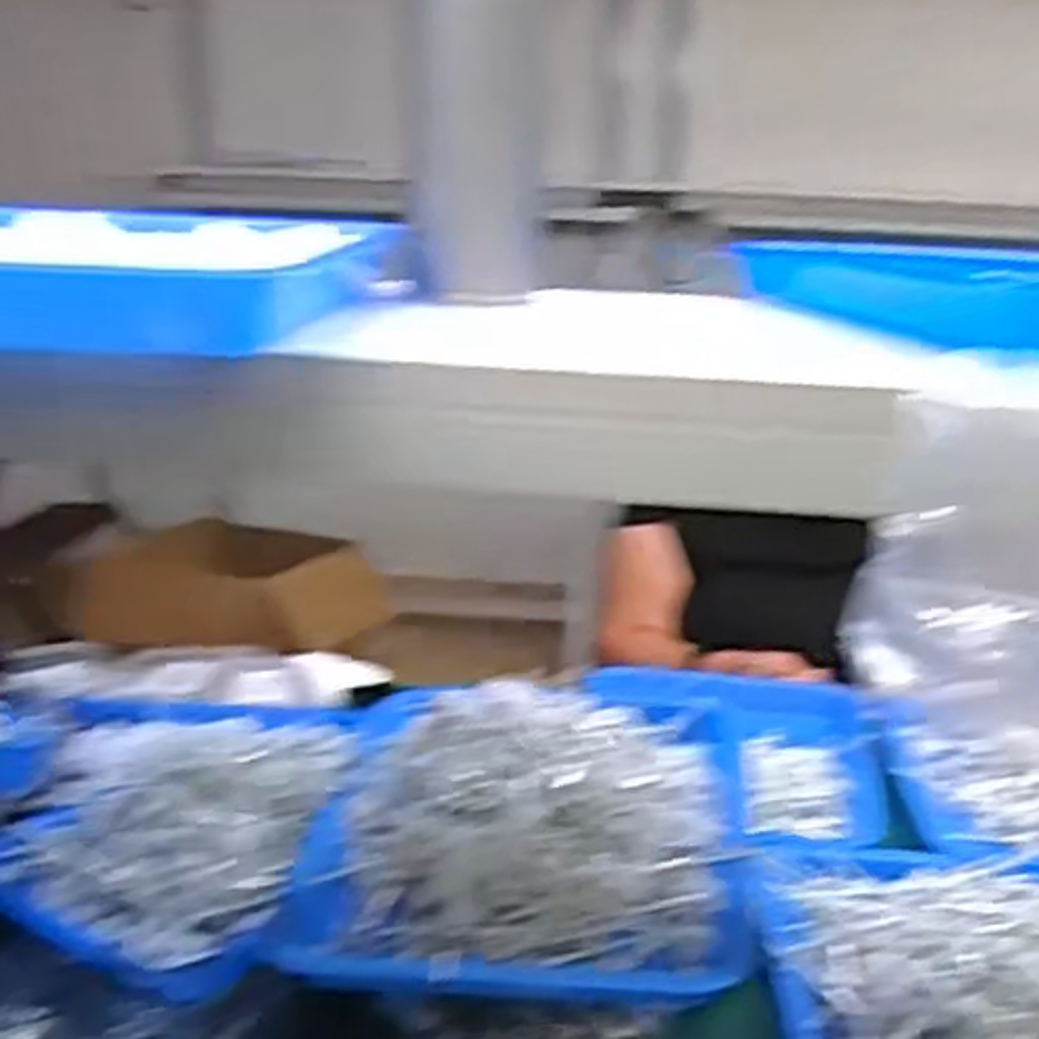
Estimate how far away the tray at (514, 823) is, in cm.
79.0
